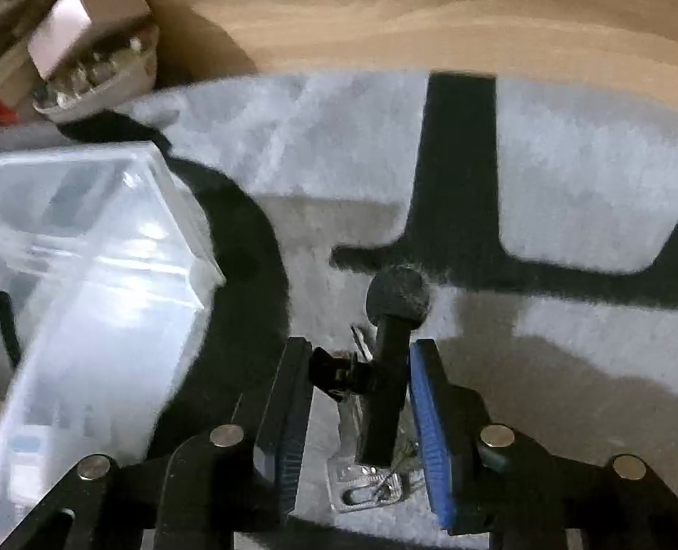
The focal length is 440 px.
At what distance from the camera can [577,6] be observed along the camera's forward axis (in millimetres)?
212

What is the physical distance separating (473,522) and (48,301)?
0.732 ft

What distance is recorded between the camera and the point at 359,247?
0.19 m

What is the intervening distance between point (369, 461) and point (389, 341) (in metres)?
0.04

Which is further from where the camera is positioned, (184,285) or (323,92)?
(323,92)

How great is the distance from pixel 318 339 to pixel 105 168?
102 mm

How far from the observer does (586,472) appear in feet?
0.23

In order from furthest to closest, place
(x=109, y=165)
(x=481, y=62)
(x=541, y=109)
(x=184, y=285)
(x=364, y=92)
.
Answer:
1. (x=481, y=62)
2. (x=364, y=92)
3. (x=541, y=109)
4. (x=184, y=285)
5. (x=109, y=165)

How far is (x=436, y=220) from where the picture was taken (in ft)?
0.63

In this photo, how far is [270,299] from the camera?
7.16 inches

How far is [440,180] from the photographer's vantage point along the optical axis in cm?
20.4

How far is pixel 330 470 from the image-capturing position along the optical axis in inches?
5.55

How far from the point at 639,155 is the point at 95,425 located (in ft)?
0.94

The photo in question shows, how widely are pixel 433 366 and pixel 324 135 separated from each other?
0.16 m

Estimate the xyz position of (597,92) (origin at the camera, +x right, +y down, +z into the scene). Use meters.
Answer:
(0.151, -0.105, 0.209)

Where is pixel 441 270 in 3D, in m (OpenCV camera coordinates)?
(0.042, -0.002, 0.178)

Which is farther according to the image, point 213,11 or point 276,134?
point 213,11

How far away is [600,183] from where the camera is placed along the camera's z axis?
18.7 cm

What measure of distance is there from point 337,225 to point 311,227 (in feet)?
0.04

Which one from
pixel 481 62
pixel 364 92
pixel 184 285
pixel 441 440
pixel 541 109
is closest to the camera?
pixel 441 440

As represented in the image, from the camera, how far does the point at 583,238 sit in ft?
0.57

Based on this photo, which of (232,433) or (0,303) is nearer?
(232,433)

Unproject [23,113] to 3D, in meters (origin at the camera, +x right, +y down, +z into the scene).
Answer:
(-0.249, -0.121, 0.262)
